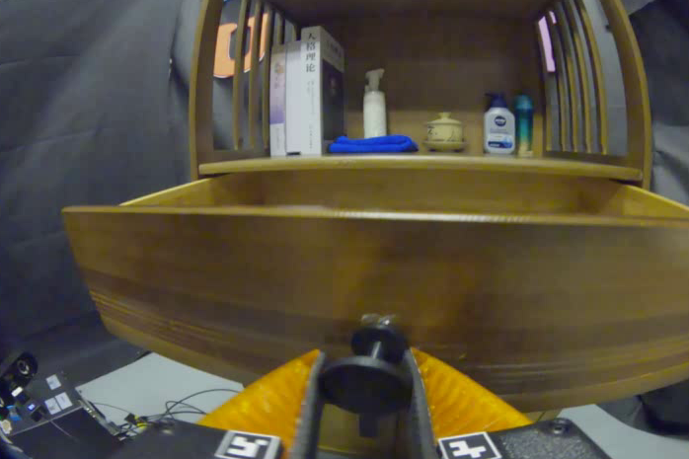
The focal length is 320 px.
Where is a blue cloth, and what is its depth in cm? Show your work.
Position in the image: (379, 145)
Endpoints: (329, 145), (414, 143)
Apparent size = sqrt((414 - 329)^2 + (145 - 143)^2) = 85 px
Actual size ≈ 14.6 cm
Depth = focal length * actual size / apparent size = 320 * 14.6 / 85 = 55.0 cm
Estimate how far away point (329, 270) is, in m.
0.143
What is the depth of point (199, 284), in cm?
15.9
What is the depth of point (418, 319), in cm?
14.3
